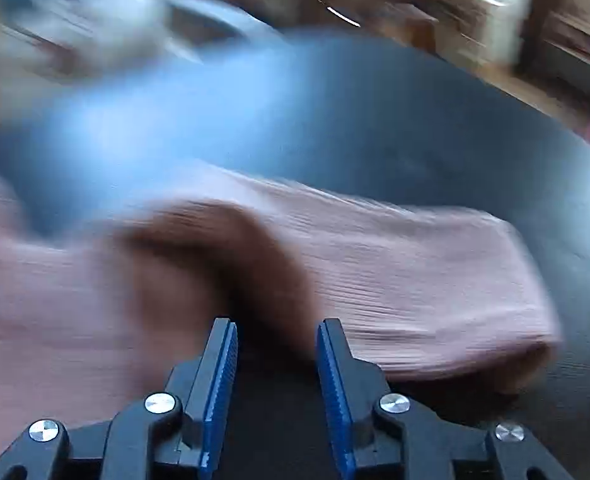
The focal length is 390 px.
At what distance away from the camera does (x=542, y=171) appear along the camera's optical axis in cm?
35.0

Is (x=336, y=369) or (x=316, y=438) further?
(x=316, y=438)

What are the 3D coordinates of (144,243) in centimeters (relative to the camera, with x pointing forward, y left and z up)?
(16.7, 6.8, -0.2)

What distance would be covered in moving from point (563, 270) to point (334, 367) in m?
0.265

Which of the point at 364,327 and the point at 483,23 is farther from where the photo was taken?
the point at 483,23

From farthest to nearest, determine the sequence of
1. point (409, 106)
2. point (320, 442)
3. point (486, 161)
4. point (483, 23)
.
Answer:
point (483, 23) → point (409, 106) → point (486, 161) → point (320, 442)

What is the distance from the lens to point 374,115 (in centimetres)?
40.1

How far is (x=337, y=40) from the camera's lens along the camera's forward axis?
1.851 ft

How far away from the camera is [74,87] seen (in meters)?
0.629

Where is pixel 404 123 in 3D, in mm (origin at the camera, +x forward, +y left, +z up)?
(394, -119, 125)

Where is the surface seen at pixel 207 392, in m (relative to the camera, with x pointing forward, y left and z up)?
(0.083, 0.020, -0.035)

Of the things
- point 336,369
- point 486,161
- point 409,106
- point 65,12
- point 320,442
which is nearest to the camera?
point 336,369

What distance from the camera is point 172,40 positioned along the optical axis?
2.446 ft

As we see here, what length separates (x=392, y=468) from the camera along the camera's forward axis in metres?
0.066

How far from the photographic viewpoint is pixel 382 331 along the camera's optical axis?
0.649ft

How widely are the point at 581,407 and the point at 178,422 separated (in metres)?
0.247

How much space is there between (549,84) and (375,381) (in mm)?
2644

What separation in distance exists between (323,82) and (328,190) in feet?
0.677

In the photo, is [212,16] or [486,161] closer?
[486,161]

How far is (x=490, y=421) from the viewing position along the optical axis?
0.183m

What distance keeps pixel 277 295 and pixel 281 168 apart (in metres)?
0.169

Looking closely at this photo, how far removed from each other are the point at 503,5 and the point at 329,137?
1854 millimetres

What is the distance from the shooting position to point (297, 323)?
0.194 metres
